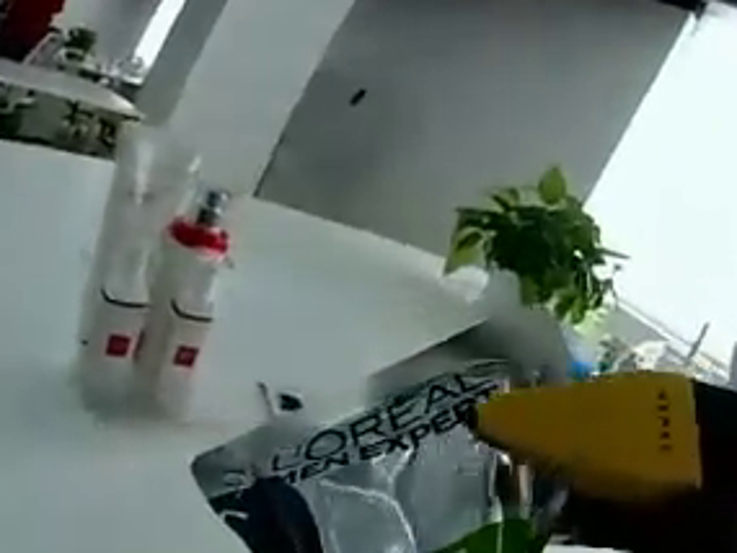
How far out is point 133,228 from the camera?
331 mm

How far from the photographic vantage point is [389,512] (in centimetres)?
9.8

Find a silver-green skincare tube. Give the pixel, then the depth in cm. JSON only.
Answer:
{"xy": [407, 497], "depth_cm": 10.0}

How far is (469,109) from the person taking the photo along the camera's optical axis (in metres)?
3.015

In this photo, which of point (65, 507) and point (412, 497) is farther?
point (65, 507)

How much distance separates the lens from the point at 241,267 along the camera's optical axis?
2.524 feet

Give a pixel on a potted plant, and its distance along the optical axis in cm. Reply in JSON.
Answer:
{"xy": [541, 246], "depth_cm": 112.5}

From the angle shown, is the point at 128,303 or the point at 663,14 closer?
the point at 128,303

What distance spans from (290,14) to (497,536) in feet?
9.921

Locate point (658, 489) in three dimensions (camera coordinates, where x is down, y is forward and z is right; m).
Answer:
(0.043, 0.095, 0.060)

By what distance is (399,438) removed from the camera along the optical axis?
0.109 m

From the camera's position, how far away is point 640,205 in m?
2.387

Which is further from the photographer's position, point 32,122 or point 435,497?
point 32,122

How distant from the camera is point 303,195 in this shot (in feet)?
11.957

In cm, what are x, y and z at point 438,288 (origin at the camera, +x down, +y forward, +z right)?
(2.7, 130.6, 16.7)

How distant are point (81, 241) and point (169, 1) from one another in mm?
6020

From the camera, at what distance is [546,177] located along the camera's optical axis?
1196 mm

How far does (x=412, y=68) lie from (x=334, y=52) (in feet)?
2.423

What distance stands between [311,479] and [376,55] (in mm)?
3731
